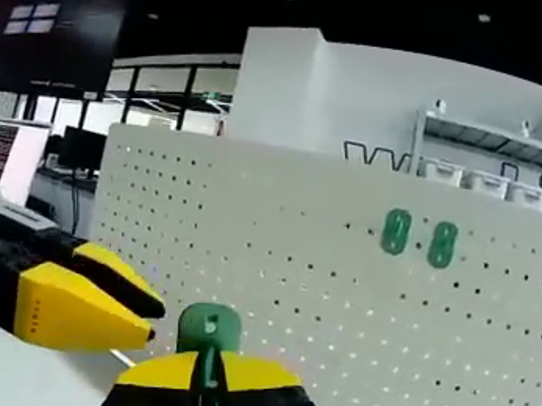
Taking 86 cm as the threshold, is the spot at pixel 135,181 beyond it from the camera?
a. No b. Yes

a. No

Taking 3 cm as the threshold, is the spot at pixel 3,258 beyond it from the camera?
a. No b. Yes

b. Yes

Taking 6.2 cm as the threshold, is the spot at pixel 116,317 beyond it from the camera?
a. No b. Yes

b. Yes

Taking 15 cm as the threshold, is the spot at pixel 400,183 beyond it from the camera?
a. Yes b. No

a. Yes

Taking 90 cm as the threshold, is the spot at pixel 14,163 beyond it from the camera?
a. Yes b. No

b. No

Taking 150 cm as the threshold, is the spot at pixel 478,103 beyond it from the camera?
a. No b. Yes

b. Yes

